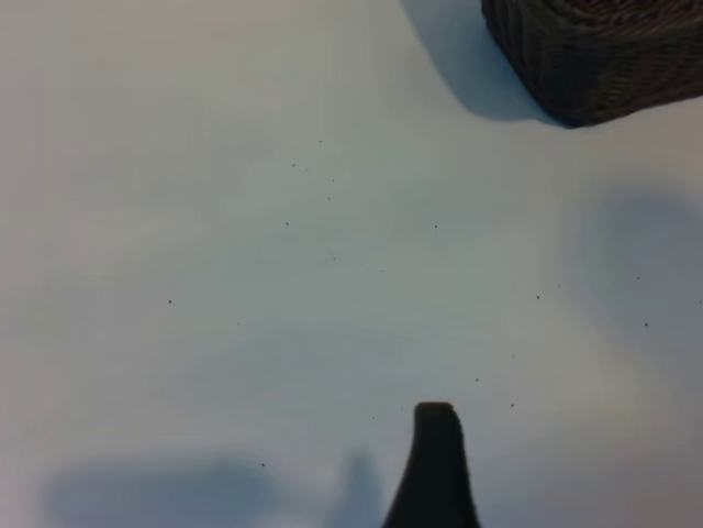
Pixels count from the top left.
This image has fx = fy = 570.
depth of the basket near (593, 62)
Answer in mm. Tell me briefly. Answer: Somewhere near 336 mm.
Of the two, point (198, 130) and point (149, 24), which one is farther back? Tell me briefly. Answer: Looks like point (149, 24).
What's the 3D distance point (430, 68) to the basket near (593, 62)? Answer in mm. Tell me briefly. Answer: Somewhere around 130 mm.
Which is more close to camera, point (539, 35) or point (279, 454)? Tell me briefly. Answer: I'd say point (279, 454).
